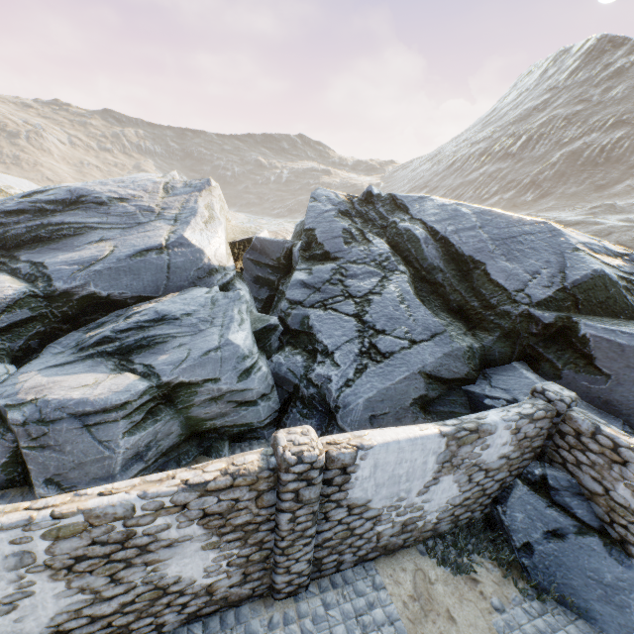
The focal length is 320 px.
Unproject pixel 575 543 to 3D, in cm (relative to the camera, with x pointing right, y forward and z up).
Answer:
(513, 630, -450)

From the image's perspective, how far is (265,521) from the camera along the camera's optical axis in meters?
5.00

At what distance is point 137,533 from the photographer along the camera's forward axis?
4277mm

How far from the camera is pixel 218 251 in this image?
13656 millimetres

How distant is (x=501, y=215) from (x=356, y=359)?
8.04 meters

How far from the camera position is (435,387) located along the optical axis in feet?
28.3

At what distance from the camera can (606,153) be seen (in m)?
56.6

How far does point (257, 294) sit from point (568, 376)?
12.9 metres

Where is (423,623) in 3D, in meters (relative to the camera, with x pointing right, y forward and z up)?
(1.86, 5.54, -5.36)

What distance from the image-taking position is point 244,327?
952 cm

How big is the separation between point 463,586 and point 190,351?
25.9ft

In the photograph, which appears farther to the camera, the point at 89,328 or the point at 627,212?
the point at 627,212

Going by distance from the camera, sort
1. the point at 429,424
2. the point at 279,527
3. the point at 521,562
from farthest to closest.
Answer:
the point at 521,562 > the point at 429,424 > the point at 279,527

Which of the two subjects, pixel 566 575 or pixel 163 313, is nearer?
pixel 566 575

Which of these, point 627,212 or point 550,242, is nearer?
point 550,242

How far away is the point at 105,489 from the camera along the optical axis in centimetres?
420

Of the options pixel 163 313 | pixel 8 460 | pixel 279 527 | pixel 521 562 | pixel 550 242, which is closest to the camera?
pixel 279 527

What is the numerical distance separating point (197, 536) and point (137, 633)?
2.03 m

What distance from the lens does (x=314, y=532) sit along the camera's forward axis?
17.6 ft

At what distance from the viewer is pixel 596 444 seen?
20.6 feet

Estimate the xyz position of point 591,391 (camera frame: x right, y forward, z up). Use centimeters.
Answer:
(713, 822, -194)

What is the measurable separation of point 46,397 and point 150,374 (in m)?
2.12

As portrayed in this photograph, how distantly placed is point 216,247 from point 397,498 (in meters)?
11.6
